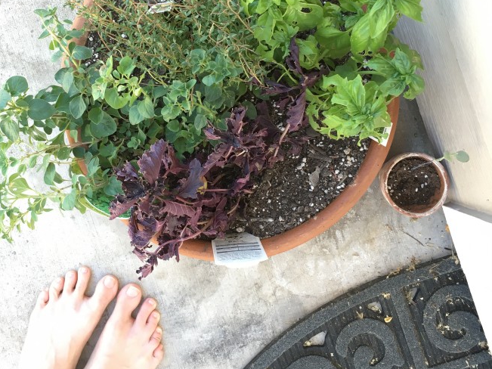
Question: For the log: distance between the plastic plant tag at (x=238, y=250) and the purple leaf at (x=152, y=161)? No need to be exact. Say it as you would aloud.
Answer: Nineteen centimetres

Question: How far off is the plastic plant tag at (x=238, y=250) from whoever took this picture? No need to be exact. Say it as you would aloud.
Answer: Ninety-five centimetres

